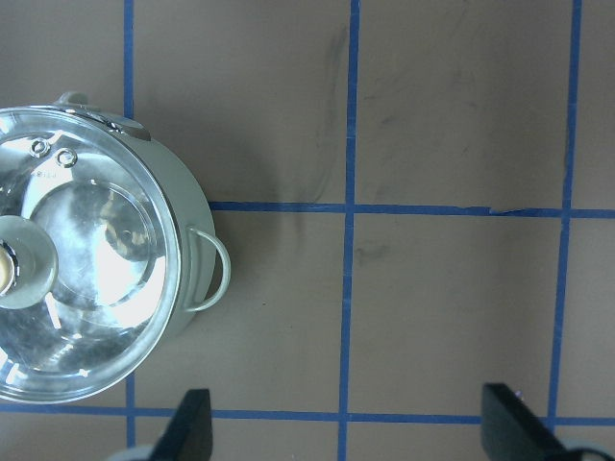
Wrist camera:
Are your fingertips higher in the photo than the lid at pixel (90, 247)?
No.
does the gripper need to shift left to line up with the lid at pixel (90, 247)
yes
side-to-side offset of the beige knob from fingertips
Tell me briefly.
For the beige knob: 21.9 cm to the left.
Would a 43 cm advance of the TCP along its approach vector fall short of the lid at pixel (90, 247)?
no
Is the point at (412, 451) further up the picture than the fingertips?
No.
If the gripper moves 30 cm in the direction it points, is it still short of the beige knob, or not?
no
